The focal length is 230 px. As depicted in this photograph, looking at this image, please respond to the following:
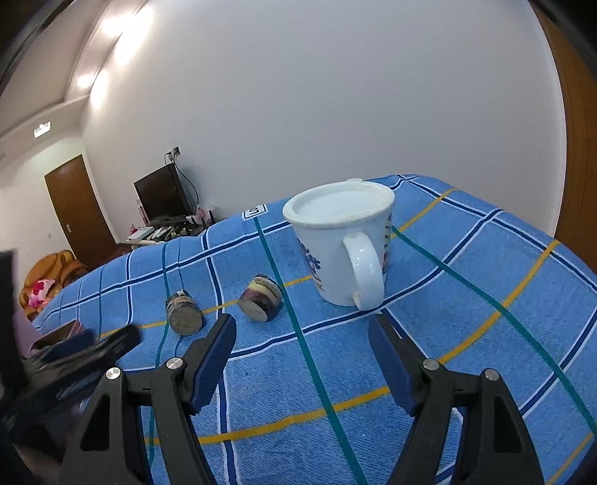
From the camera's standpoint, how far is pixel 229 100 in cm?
106.8

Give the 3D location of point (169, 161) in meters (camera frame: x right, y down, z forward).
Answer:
(-1.067, -0.774, 1.510)

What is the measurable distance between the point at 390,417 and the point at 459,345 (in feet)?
0.258

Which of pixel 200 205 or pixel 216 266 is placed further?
pixel 200 205

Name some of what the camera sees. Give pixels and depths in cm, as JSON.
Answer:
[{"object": "cloth", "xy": [485, 298], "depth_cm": 14.7}, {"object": "white lidded mug", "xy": [343, 242], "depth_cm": 16.5}]

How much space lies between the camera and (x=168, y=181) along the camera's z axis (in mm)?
1486

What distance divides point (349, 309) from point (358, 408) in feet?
0.331

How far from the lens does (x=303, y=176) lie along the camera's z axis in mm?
1180

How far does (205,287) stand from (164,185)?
1.694m

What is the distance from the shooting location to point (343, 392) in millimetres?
138

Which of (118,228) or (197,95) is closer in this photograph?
(197,95)

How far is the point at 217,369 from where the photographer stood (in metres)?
0.085

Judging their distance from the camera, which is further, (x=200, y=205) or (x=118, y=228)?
(x=118, y=228)

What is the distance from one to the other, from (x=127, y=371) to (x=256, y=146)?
126.4 cm

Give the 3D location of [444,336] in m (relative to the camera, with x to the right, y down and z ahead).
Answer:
(0.114, 0.063, 0.150)

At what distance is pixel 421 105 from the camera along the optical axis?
28.42 inches

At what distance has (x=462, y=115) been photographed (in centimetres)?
64.9

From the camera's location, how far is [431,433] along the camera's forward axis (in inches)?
1.64
